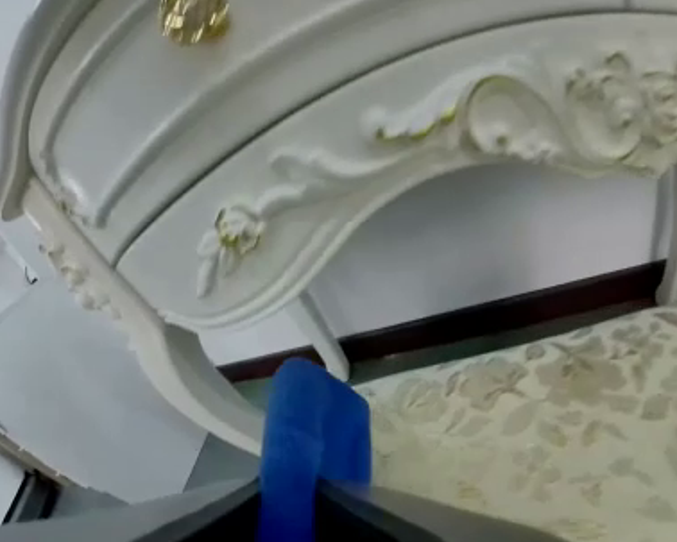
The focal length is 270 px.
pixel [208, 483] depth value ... 23.2 inches
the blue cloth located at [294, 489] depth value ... 3.0 inches
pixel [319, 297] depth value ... 28.5 inches
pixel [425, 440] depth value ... 5.5 inches
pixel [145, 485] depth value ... 19.5 inches
